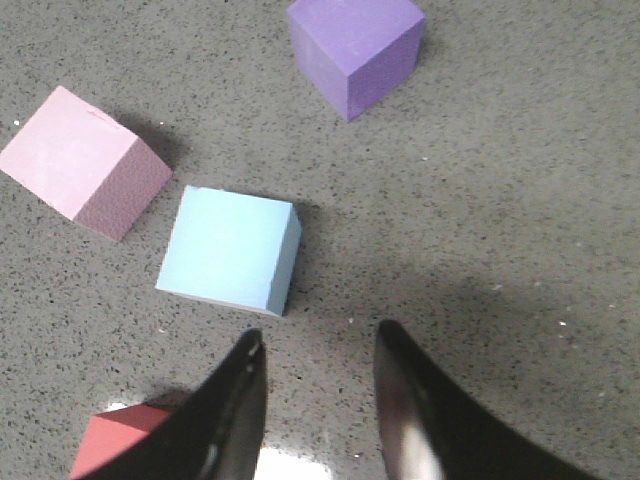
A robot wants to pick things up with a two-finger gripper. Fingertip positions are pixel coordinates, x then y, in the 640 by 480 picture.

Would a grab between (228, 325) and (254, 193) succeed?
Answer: Yes

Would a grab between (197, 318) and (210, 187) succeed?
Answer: Yes

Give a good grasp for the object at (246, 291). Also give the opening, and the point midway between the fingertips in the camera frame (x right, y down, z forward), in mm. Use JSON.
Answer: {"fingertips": [[166, 243], [306, 277]], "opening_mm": 87, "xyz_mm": [-48, 19, 293]}

